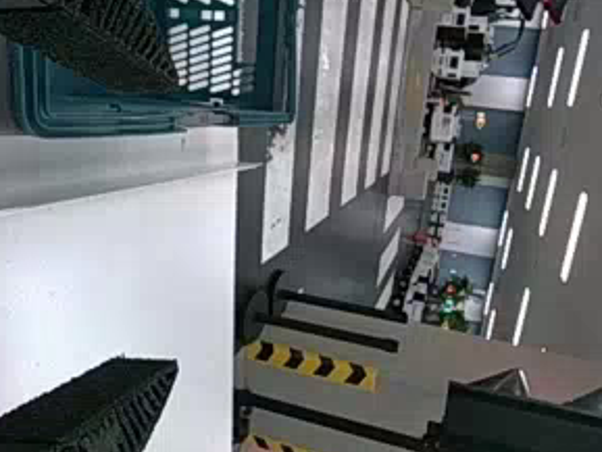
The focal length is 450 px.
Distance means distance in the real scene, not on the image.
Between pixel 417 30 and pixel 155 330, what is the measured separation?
674.3cm

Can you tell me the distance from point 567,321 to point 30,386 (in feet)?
20.52

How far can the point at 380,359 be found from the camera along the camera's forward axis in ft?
8.97

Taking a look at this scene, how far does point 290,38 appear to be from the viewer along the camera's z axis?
1.451ft

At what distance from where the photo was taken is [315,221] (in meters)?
3.65

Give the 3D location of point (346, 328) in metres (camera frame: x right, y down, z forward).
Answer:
(0.331, 0.724, 3.190)

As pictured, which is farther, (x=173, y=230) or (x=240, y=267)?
(x=240, y=267)

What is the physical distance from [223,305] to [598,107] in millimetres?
6712

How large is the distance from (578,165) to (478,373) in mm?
5155

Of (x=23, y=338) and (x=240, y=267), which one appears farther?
(x=240, y=267)

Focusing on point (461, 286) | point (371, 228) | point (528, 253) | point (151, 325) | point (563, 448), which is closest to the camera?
point (151, 325)

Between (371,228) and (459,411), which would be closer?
(459,411)

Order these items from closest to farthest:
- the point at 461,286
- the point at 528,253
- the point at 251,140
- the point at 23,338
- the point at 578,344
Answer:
the point at 23,338
the point at 251,140
the point at 578,344
the point at 528,253
the point at 461,286

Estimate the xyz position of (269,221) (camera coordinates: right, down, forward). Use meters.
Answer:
(-0.182, -0.026, 2.788)

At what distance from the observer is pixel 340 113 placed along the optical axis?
3757 millimetres

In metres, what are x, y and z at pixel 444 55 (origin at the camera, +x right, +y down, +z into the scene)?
(2.765, -3.292, 8.412)

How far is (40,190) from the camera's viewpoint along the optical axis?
0.39 meters

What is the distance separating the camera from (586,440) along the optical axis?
1.51 m

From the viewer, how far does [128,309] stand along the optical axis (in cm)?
53.5

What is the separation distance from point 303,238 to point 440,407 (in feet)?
5.09

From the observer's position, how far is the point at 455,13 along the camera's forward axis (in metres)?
8.15

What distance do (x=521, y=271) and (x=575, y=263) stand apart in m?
3.91

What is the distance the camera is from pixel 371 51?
4295 mm
